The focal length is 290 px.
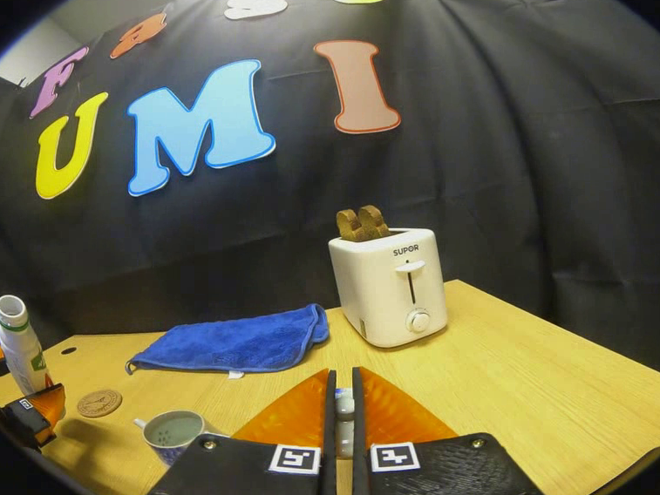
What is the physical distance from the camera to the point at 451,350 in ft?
0.998

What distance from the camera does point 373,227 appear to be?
1.421 feet

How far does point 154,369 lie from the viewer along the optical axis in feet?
1.224

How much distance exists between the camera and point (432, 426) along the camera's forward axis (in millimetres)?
77

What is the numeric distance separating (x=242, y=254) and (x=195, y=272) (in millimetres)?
120

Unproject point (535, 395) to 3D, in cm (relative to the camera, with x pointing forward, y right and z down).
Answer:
(16.8, 18.7, 15.2)

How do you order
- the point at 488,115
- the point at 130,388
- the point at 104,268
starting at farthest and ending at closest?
the point at 104,268, the point at 488,115, the point at 130,388

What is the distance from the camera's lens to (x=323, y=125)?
0.572 metres

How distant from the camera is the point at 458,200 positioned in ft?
1.958

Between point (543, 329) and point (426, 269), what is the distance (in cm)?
19.0

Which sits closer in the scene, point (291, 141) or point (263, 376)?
point (263, 376)

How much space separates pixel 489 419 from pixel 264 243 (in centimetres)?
52.4

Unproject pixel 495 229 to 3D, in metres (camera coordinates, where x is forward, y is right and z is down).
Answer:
(0.538, 0.364, -0.046)

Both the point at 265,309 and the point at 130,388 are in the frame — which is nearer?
the point at 130,388

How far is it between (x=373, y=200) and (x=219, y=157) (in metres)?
0.357

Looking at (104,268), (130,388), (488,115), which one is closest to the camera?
(130,388)

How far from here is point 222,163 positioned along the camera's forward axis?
54.6 cm

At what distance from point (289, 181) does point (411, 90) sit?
424 millimetres

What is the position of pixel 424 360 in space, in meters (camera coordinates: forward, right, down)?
(0.300, 0.114, 0.155)

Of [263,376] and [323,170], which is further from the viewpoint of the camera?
[323,170]

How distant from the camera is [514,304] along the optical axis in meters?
0.519

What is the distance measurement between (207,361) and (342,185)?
1.532ft

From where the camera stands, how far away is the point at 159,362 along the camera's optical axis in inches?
14.57
